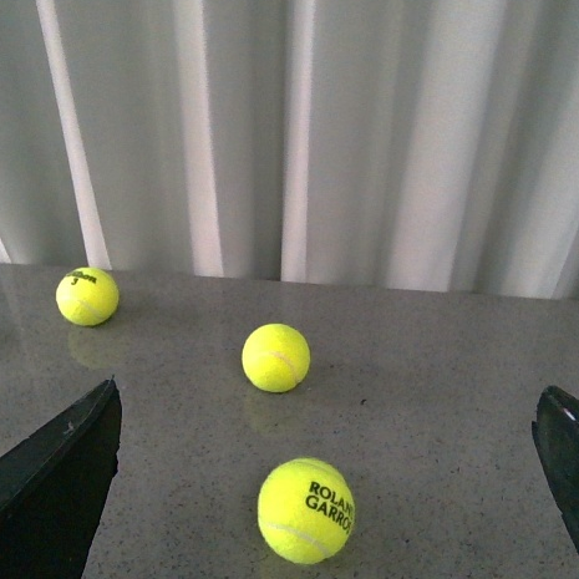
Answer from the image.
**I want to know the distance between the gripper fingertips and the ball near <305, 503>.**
249mm

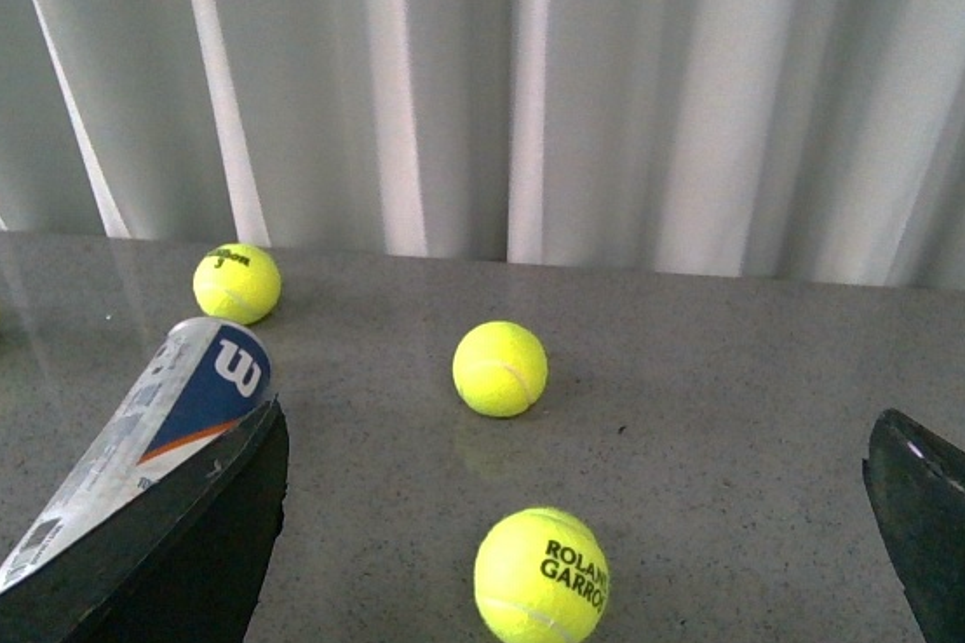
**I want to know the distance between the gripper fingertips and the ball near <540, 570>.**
251mm

